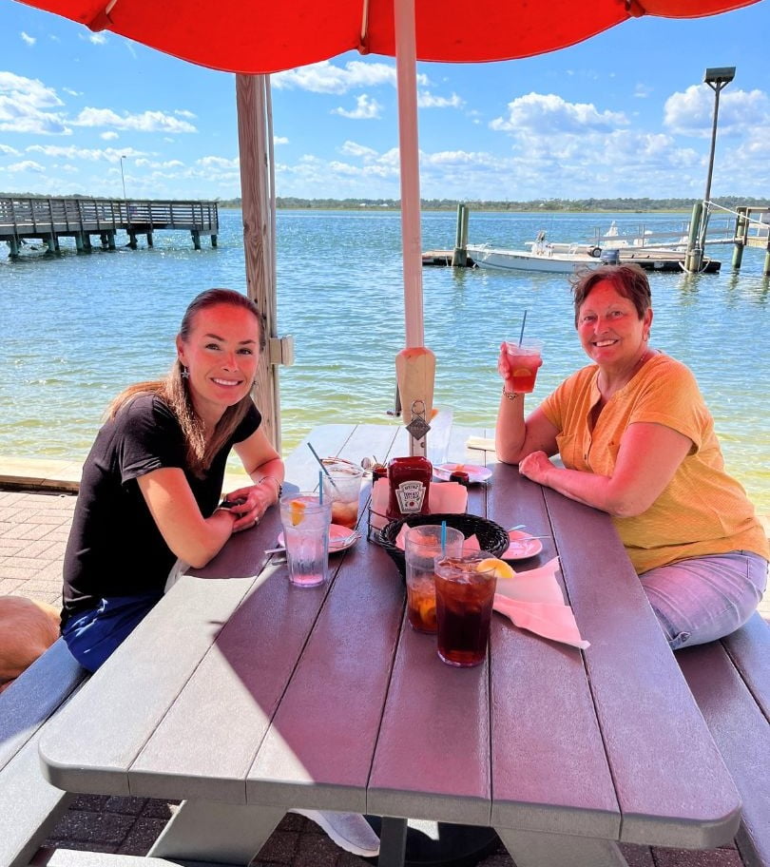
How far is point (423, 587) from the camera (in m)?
1.13
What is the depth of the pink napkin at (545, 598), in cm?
121.8
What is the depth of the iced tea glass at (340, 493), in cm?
160.4
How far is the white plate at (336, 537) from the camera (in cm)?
151.9
